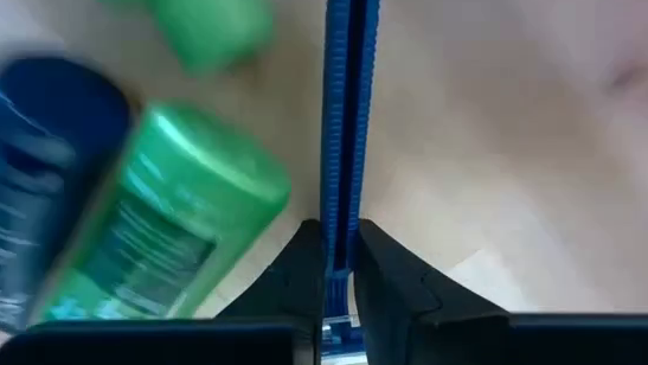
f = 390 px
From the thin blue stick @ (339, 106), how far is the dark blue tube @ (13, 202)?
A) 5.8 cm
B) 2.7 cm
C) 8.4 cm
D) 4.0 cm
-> C) 8.4 cm
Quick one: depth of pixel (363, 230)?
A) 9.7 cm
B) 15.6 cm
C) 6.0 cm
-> A) 9.7 cm
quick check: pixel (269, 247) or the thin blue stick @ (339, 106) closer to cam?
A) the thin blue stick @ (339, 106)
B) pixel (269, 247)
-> A) the thin blue stick @ (339, 106)
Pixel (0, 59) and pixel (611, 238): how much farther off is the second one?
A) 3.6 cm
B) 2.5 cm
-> B) 2.5 cm
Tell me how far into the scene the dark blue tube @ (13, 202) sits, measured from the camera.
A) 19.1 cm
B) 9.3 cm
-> B) 9.3 cm
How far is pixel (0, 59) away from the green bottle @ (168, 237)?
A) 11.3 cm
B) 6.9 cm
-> B) 6.9 cm
